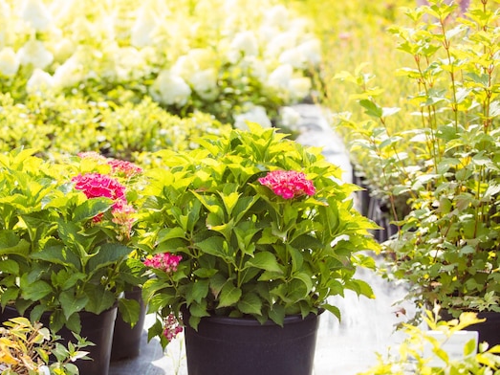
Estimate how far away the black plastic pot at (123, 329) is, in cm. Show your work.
Endpoints: (135, 286), (122, 361)
Physical span ≈ 31.4 cm
Span in pixels = √((135 - 122)² + (361 - 286)²) = 76 px
Focal length ≈ 860 px
Depth = focal length · physical span / span in pixels = 860 · 31.4 / 76 = 355.3 cm
